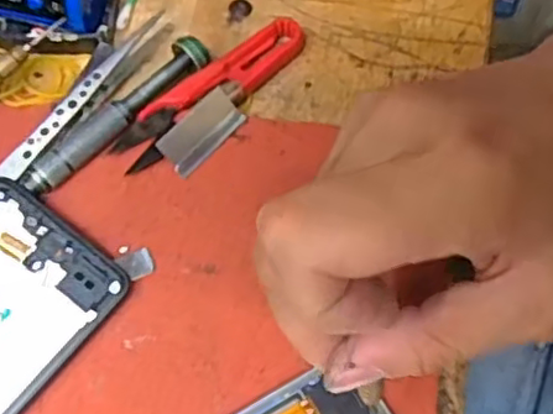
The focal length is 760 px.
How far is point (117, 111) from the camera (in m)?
0.32
